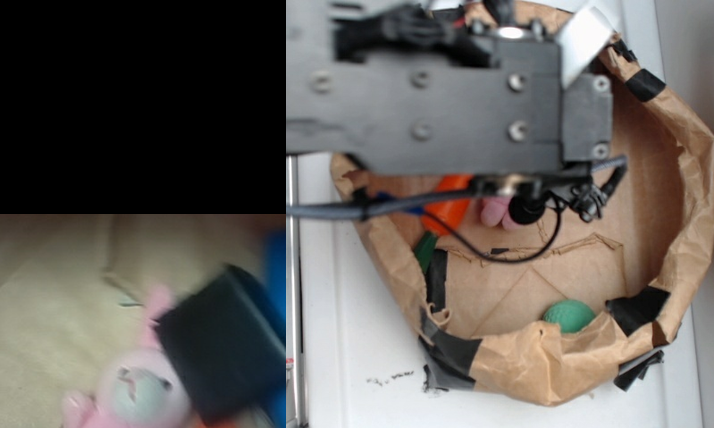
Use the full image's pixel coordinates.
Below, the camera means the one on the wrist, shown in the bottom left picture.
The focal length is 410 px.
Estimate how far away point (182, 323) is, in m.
0.154
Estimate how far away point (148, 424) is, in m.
0.145
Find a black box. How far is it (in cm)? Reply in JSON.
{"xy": [232, 344], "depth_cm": 14.4}
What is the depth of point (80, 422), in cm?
14.5
